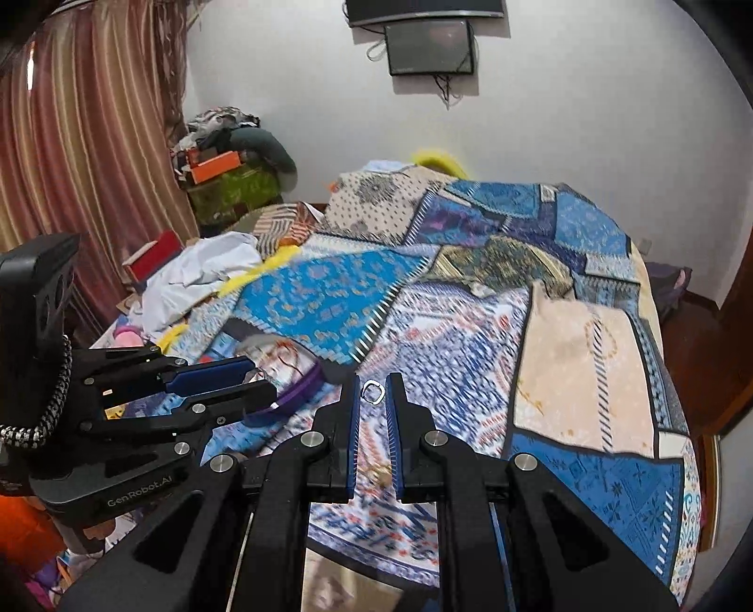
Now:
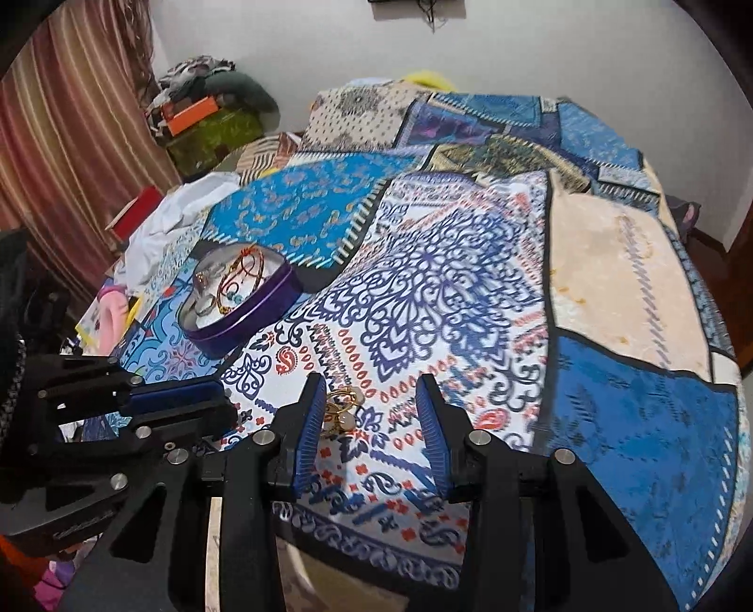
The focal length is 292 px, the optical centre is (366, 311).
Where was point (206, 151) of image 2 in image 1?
[225, 204]
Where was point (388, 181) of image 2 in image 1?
[398, 288]
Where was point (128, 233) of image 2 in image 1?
[145, 275]
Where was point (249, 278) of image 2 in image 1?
[284, 367]
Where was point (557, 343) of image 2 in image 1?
[512, 438]
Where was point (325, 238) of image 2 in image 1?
[345, 337]
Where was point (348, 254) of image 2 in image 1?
[364, 354]
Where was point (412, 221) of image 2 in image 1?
[416, 330]
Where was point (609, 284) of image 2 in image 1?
[568, 386]
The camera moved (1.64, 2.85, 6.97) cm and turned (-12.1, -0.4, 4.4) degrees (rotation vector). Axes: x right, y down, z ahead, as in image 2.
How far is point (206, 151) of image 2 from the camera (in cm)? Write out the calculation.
Same point in image 1: (225, 204)
Lens distortion: too large to triangulate
Depth ~ 122.1 cm
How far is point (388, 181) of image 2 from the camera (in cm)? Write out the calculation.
Same point in image 1: (398, 288)
Lens distortion: too large to triangulate
Depth ~ 28.8 cm
